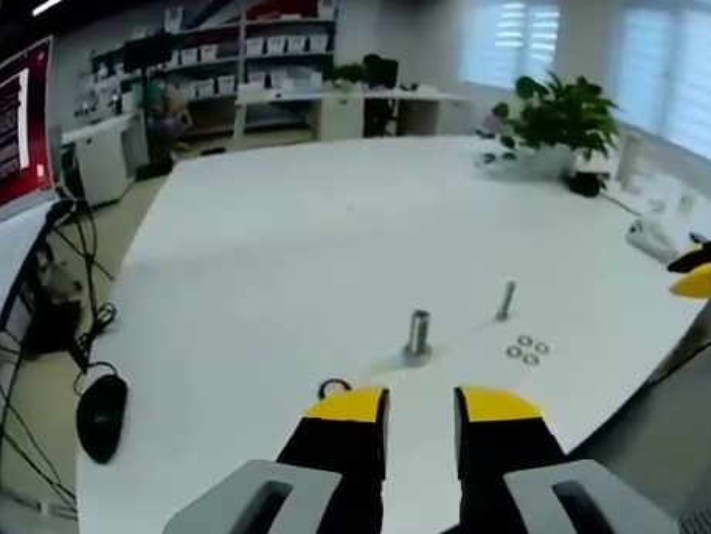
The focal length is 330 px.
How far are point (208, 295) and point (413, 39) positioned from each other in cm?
582.0

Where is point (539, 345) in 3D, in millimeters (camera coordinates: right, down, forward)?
(229, 105, 364)

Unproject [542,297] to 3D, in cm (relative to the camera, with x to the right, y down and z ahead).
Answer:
(28.0, 5.0, 44.0)

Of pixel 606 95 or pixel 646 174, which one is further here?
pixel 606 95

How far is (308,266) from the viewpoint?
520 mm

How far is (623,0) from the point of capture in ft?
4.26

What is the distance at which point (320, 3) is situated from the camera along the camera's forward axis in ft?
13.39

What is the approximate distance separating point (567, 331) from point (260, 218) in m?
0.59

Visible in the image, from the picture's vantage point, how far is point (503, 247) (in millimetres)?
562

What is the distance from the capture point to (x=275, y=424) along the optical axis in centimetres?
29.8

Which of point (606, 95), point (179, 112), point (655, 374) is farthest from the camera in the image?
point (179, 112)

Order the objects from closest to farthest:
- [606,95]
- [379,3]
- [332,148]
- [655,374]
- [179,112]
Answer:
1. [655,374]
2. [332,148]
3. [606,95]
4. [179,112]
5. [379,3]

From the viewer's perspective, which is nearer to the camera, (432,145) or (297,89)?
(432,145)

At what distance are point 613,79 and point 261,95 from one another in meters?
3.06

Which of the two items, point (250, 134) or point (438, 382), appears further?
point (250, 134)

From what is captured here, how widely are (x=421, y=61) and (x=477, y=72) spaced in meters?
1.55

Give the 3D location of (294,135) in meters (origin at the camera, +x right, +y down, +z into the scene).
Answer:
(-0.924, -1.822, 4.369)

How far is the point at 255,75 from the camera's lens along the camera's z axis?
4.45 m

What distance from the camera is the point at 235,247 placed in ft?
1.86

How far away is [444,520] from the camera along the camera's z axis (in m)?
0.21

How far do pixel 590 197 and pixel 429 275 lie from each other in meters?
0.70

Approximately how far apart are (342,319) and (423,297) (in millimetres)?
118

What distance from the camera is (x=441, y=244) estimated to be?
57.1 cm
